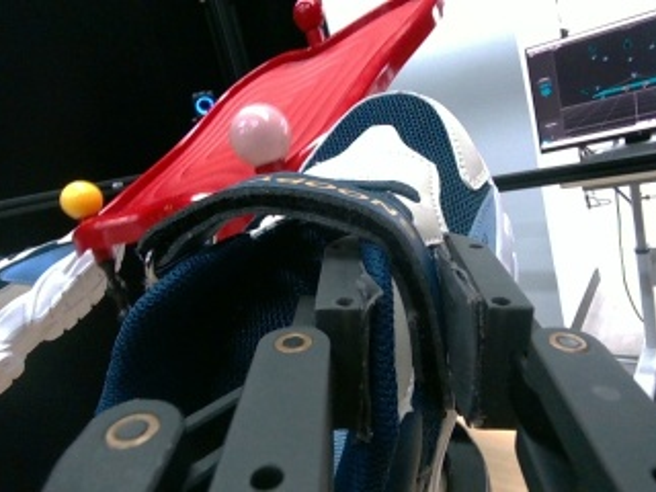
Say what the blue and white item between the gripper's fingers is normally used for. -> Wearing on a foot
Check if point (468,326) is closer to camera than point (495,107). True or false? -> true
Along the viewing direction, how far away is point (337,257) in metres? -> approximately 0.1 m
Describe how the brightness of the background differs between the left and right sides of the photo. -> The background is very dark on the left and bright on the right.
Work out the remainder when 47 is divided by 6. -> The remainder is 5.
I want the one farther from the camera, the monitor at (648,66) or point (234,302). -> the monitor at (648,66)
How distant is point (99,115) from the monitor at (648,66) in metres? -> approximately 1.6 m
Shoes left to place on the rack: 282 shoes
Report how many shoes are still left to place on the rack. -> There are 282 shoes left to place on the rack.
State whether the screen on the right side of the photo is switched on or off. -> The screen is switched on.
